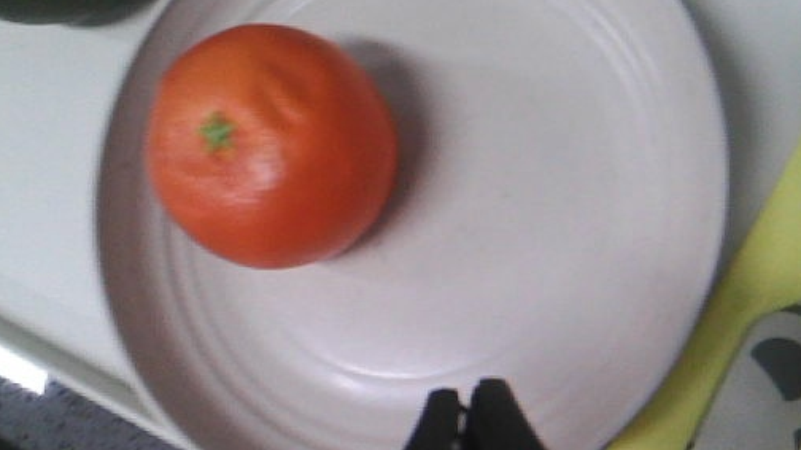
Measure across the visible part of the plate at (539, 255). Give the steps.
True size ≈ 19.7 cm
Opposite edges: (99, 244), (720, 116)
Apparent size = √((720 − 99)² + (244 − 116)²) = 634 px
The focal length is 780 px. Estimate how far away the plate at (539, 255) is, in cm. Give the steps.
Depth = focal length × true size / apparent size = 780 × 19.7 / 634 = 24.2 cm
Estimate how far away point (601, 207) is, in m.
0.232
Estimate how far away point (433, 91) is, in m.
0.255
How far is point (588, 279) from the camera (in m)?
0.229
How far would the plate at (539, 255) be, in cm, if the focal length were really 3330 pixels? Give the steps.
Depth = focal length × true size / apparent size = 3330 × 19.7 / 634 = 103.5 cm
